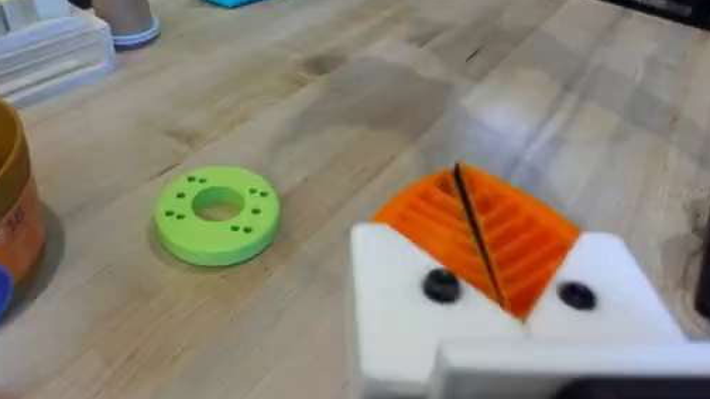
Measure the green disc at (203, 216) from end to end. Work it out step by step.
Actual size ≈ 8.5 cm
Opposite edges: (155, 216), (278, 216)
Apparent size = 278 − 155 = 123 px
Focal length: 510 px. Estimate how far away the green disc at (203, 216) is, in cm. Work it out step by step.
Distance from the camera = focal length × actual size / apparent size = 510 × 8.5 / 123 = 35.2 cm
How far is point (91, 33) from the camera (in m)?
0.51
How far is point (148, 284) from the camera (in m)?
0.34
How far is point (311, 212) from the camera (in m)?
0.40
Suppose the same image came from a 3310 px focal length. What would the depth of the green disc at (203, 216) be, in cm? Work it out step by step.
Distance from the camera = focal length × actual size / apparent size = 3310 × 8.5 / 123 = 228.7 cm
